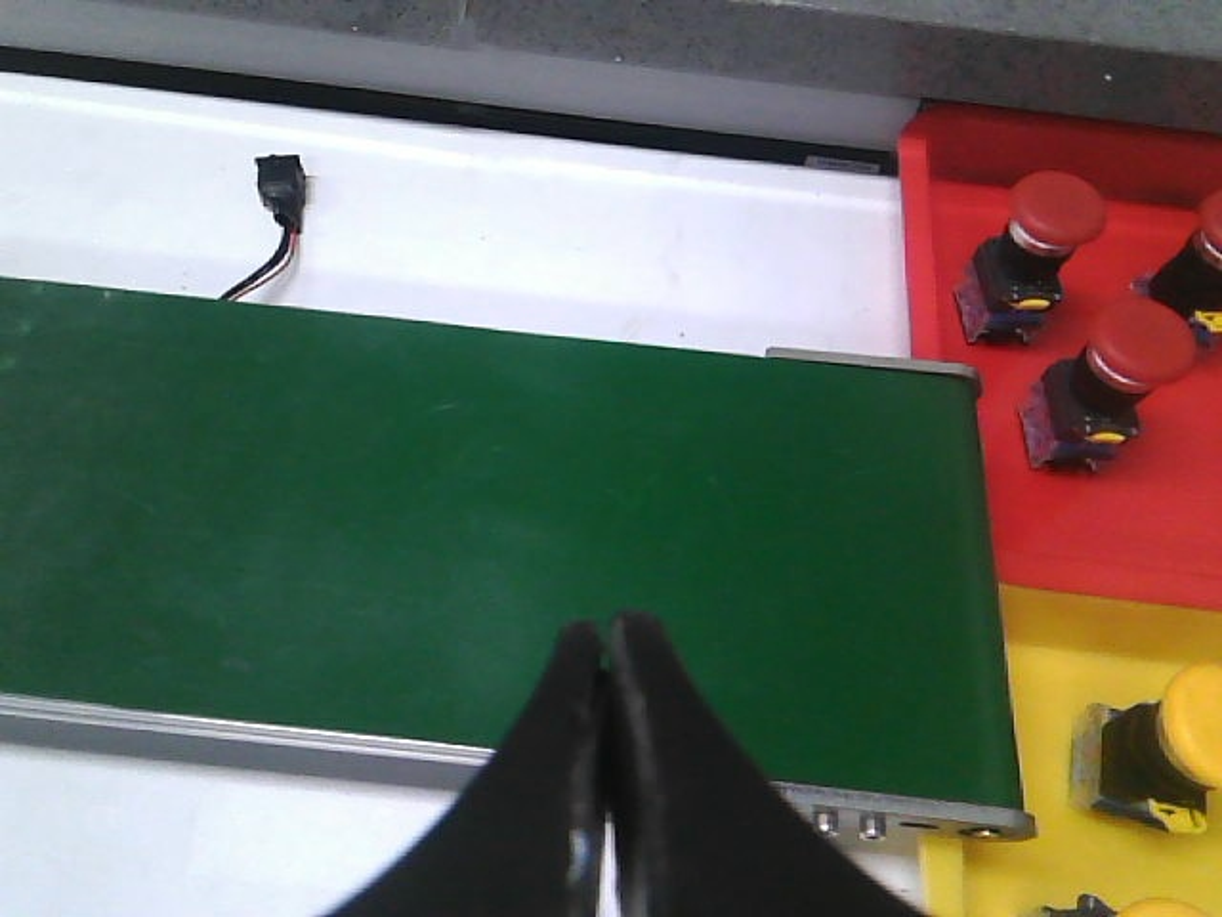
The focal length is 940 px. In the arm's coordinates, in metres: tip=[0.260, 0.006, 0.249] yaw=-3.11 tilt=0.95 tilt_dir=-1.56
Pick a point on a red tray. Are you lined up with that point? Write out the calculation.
Red tray: pixel (1131, 530)
Going straight down, the gripper lands at: (616, 897)
Offset right in the picture ≈ 0.213 m
Offset up in the picture ≈ 0.141 m
Picture right, in the arm's axes = (cos(yaw), sin(yaw)) = (cos(-3.11), sin(-3.11)) = (-1.000, -0.032)
Picture up, in the arm's axes = (-sin(yaw), cos(yaw)) = (0.032, -1.000)
Move = offset right · picture right + offset up · picture up = 0.213 · (-1.000, -0.032) + 0.141 · (0.032, -1.000) = (-0.208, -0.148) m
Goal = tip + move = (0.260, 0.006) + (-0.208, -0.148) = (0.052, -0.142) m
Length of the move = √((-0.208)² + (-0.148)²) = 0.255 m
Lined up (within 0.02 m)? 0.255 ≥ 0.02, so no
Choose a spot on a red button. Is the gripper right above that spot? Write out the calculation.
Red button: pixel (1054, 205)
Going straight down, the gripper lands at: (616, 897)
Offset right in the picture ≈ 0.177 m
Offset up in the picture ≈ 0.242 m
Picture right, in the arm's axes = (cos(yaw), sin(yaw)) = (cos(-3.11), sin(-3.11)) = (-1.000, -0.032)
Picture up, in the arm's axes = (-sin(yaw), cos(yaw)) = (0.032, -1.000)
Move = offset right · picture right + offset up · picture up = 0.177 · (-1.000, -0.032) + 0.242 · (0.032, -1.000) = (-0.169, -0.248) m
Goal = tip + move = (0.260, 0.006) + (-0.169, -0.248) = (0.091, -0.242) m
Length of the move = √((-0.169)² + (-0.248)²) = 0.300 m
Lined up (within 0.02 m)? 0.300 ≥ 0.02, so no
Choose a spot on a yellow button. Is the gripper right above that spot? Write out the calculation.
Yellow button: pixel (1190, 717)
Going straight down, the gripper lands at: (616, 897)
Offset right in the picture ≈ 0.168 m
Offset up in the picture ≈ 0.045 m
Picture right, in the arm's axes = (cos(yaw), sin(yaw)) = (cos(-3.11), sin(-3.11)) = (-1.000, -0.032)
Picture up, in the arm's axes = (-sin(yaw), cos(yaw)) = (0.032, -1.000)
Move = offset right · picture right + offset up · picture up = 0.168 · (-1.000, -0.032) + 0.045 · (0.032, -1.000) = (-0.167, -0.050) m
Goal = tip + move = (0.260, 0.006) + (-0.167, -0.050) = (0.093, -0.044) m
Length of the move = √((-0.167)² + (-0.050)²) = 0.174 m
Lined up (within 0.02 m)? 0.174 ≥ 0.02, so no
